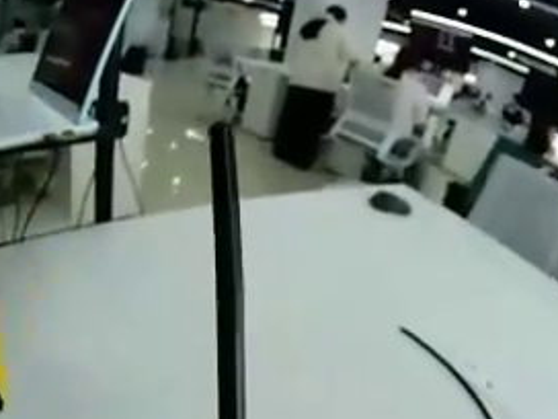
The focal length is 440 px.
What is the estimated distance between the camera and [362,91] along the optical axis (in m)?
3.074

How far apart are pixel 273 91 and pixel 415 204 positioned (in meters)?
3.215

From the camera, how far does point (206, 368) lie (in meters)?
0.385

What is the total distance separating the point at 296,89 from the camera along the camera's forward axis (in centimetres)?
359.7

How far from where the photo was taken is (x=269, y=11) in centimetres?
548.0

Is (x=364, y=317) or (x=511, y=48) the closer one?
(x=364, y=317)

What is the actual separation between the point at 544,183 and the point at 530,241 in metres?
0.159

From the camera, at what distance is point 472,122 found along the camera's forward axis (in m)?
5.223

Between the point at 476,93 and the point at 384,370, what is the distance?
227.13 inches

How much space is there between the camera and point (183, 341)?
41.3 centimetres

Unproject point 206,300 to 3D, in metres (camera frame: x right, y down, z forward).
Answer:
(-0.083, 0.104, 0.486)

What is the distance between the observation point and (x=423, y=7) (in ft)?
18.564

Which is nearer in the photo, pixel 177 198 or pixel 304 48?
pixel 177 198

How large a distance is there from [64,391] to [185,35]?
577.4 cm

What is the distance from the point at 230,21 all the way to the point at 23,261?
18.246ft

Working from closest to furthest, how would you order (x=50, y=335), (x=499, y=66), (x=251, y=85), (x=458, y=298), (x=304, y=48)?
(x=50, y=335), (x=458, y=298), (x=304, y=48), (x=251, y=85), (x=499, y=66)

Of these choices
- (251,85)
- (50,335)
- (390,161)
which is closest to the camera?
(50,335)

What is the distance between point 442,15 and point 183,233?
251.54 inches

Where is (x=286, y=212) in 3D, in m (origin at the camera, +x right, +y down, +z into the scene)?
(0.013, 0.005, 0.787)

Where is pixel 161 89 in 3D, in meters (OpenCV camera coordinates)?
(-1.333, -1.484, 4.952)

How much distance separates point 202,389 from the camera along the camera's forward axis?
0.360m

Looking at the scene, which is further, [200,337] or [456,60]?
[456,60]

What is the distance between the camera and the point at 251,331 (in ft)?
1.487
